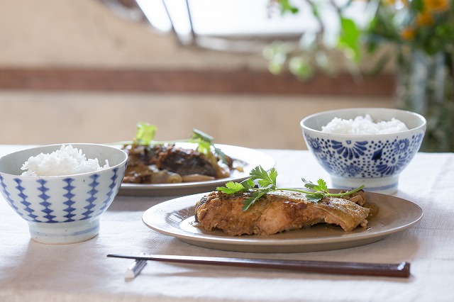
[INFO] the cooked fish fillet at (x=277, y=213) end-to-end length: 14 cm
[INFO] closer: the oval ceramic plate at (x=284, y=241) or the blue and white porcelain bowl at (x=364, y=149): the oval ceramic plate
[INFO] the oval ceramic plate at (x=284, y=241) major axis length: 22 cm
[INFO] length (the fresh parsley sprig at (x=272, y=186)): 12 cm
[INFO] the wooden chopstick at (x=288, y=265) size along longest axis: 22 cm
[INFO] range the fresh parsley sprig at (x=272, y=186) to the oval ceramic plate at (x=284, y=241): 9 cm
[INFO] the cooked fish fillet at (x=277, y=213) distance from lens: 80 cm
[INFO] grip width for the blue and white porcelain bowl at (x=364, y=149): 10 cm
